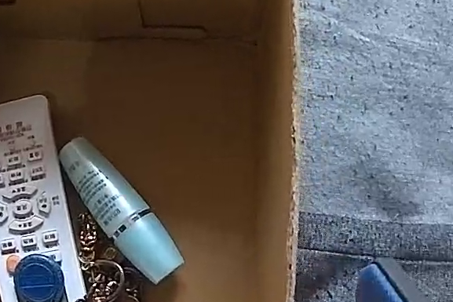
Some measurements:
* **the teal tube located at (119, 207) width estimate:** 2.6 cm
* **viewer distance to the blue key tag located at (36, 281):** 23.0 cm
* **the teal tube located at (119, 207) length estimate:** 8.6 cm
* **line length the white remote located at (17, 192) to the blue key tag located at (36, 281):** 4.8 cm
